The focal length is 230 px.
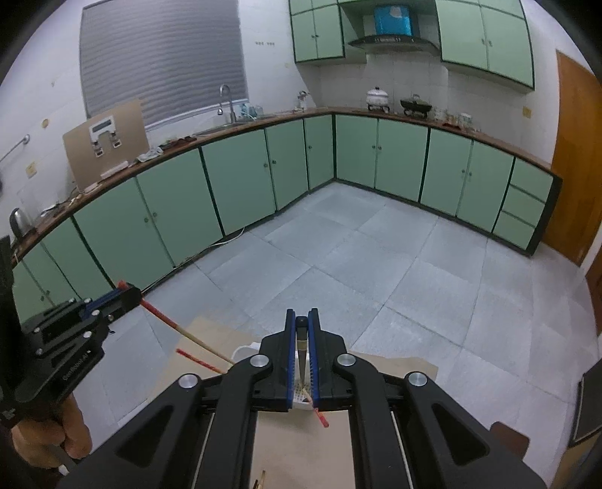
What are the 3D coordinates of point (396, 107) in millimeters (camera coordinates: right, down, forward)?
(987, -1539, 1881)

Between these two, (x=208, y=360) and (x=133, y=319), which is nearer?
(x=208, y=360)

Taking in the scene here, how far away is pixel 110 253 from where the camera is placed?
1.012 m

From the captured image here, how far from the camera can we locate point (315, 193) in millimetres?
2209

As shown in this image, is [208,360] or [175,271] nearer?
[208,360]

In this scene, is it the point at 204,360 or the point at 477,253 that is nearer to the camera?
the point at 204,360

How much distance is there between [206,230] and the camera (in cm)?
150.7

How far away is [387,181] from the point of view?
6.486ft

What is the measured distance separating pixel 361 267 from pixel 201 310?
38.75 inches

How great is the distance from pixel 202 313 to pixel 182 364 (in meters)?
0.791

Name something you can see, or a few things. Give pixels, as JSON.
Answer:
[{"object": "white perforated holder", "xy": [301, 397]}, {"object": "black utensil", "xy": [302, 350]}]

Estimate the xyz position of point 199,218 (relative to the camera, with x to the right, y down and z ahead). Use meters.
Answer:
(-0.672, -0.250, 1.426)

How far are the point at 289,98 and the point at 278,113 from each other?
0.912 feet

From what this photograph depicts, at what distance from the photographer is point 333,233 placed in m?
1.674

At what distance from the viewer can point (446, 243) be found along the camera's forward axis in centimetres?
149.1

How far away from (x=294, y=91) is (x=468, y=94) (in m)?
1.820

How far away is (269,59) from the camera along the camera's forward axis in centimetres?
167.4

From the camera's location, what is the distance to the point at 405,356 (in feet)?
3.032
